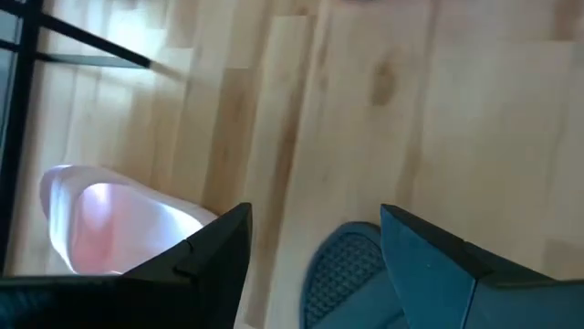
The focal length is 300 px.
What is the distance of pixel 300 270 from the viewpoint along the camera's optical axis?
9.74 inches

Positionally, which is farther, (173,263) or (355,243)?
(355,243)

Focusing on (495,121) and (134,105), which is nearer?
(495,121)

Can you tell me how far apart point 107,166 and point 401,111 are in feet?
1.064

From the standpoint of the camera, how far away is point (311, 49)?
252 mm

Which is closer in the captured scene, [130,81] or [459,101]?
[459,101]

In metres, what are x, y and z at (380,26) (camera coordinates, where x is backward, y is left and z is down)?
(-0.231, -0.068, -0.110)

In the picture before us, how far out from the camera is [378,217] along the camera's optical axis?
226 millimetres

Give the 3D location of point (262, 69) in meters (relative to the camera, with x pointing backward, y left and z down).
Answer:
(-0.270, 0.029, -0.089)

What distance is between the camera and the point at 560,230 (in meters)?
0.184

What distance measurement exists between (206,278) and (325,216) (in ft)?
0.611

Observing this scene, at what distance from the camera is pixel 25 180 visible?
1.323 feet

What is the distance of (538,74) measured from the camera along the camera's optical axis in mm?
191

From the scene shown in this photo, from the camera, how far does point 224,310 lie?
0.074 meters

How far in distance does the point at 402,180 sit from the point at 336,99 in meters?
0.083

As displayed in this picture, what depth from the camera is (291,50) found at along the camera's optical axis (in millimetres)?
260

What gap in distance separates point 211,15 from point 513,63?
10.40 inches

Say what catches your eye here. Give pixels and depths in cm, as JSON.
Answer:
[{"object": "pink slide", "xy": [100, 219], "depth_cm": 34.1}]
